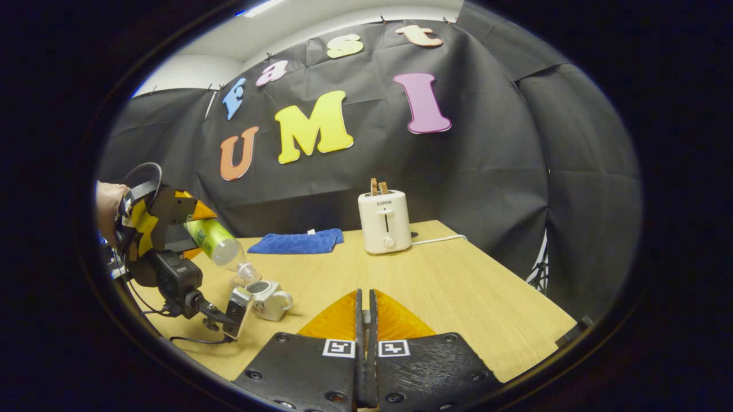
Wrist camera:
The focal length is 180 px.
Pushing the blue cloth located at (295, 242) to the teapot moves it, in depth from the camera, closer
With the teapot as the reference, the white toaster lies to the right in the picture.
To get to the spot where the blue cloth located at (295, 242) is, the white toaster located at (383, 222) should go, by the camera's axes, 293 millimeters left, 93 millimeters down and 157 millimeters forward.
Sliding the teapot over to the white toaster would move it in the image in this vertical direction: up.
